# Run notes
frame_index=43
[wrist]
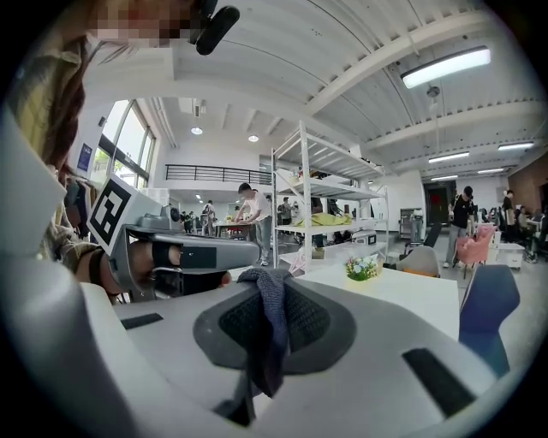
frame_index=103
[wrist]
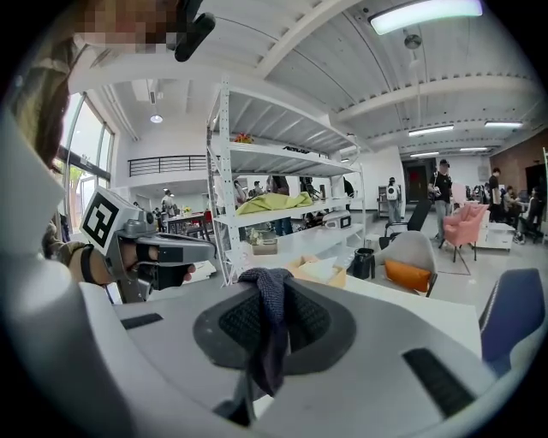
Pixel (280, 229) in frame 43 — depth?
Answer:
About 1.41 m.
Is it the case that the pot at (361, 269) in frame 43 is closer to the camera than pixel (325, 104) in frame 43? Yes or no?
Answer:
Yes
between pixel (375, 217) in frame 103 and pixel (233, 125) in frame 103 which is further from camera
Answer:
Pixel (375, 217) in frame 103 is the farther one.
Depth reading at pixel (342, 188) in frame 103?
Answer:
Approximately 2.20 m.
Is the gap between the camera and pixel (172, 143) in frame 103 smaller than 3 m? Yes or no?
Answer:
No
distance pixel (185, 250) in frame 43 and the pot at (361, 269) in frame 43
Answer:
~0.66 m
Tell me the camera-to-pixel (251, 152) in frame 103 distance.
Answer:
It's 0.74 m away.
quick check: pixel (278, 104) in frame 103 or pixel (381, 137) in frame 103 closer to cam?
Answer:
Pixel (278, 104) in frame 103 is closer.
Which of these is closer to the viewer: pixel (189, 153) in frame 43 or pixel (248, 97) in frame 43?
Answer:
Pixel (248, 97) in frame 43 is nearer.
